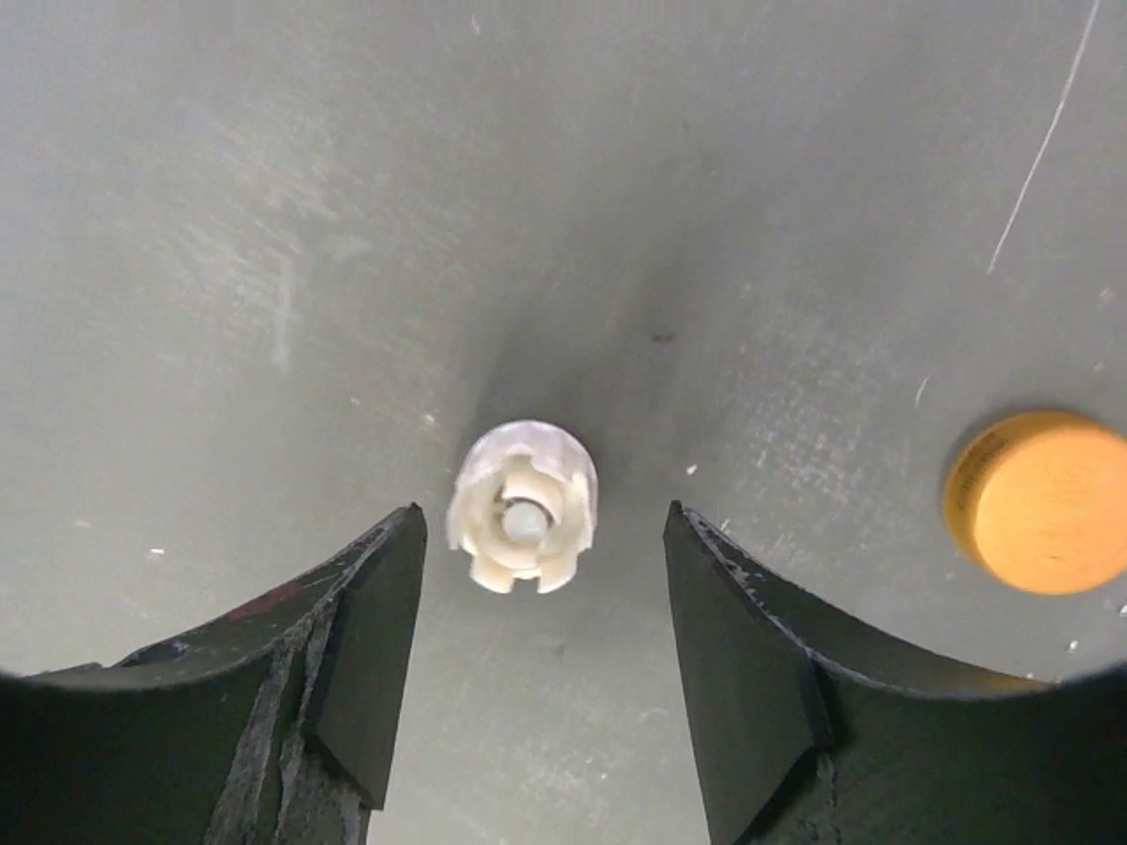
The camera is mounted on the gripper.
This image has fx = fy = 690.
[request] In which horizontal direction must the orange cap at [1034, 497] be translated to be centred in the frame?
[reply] Left
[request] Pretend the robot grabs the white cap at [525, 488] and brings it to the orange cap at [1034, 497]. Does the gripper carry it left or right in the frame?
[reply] Right
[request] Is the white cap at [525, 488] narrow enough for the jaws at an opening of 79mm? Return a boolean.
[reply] True
